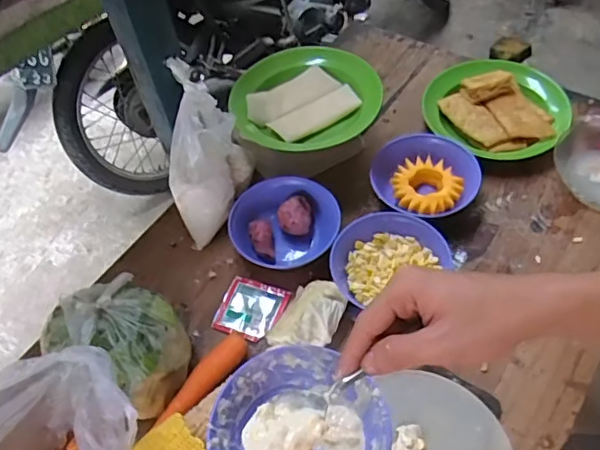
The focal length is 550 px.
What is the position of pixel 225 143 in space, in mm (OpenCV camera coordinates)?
(-105, -115, 772)

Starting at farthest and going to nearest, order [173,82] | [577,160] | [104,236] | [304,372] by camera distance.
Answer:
[104,236] > [577,160] > [173,82] > [304,372]

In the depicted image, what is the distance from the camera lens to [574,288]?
13.30 inches

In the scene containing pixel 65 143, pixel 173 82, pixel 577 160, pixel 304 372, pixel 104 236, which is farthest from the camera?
pixel 104 236

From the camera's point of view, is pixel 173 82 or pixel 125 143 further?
pixel 125 143

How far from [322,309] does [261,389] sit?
16.9 centimetres

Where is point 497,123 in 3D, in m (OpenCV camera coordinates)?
(0.317, -0.162, 0.879)

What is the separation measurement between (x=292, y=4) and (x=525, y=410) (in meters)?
2.028

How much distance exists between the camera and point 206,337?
722mm

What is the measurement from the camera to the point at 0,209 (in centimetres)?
238.8

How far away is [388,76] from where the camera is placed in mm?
1026

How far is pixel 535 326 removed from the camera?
1.109 feet

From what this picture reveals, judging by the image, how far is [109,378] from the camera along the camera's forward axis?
1.654 feet

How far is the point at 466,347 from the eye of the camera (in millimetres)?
336

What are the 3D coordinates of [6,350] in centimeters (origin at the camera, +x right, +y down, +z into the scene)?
(-98.3, 42.0, 183.5)

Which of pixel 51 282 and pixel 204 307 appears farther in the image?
pixel 51 282

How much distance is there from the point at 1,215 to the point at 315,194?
6.680 feet

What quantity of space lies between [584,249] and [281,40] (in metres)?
1.767

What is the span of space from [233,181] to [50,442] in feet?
1.334

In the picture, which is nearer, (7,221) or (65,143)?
(65,143)

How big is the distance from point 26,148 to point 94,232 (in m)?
0.820

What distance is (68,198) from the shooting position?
7.583 feet

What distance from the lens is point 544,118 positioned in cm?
87.0
